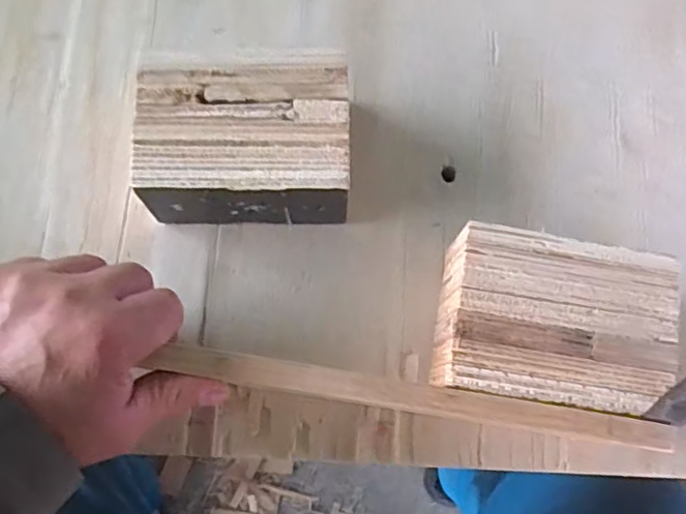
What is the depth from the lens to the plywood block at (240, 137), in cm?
37.6
